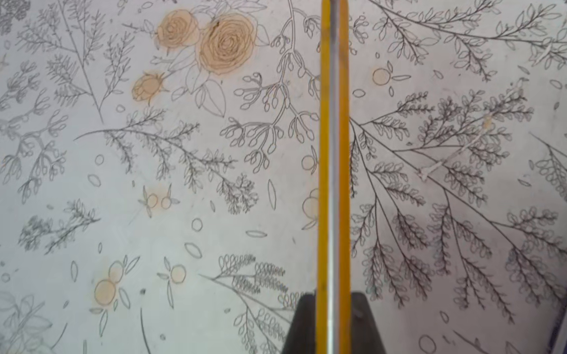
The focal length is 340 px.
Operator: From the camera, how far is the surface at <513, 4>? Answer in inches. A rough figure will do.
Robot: It's roughly 6 in from the lens.
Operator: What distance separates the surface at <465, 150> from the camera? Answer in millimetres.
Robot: The surface at <465, 150> sits about 142 mm away.
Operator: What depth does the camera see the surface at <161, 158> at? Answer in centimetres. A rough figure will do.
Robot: About 20 cm from the camera.
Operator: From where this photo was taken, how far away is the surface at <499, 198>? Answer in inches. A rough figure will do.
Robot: Its depth is about 5 in.
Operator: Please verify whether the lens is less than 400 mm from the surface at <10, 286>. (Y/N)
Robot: Y.
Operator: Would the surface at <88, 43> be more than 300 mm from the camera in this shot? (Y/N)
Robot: N.
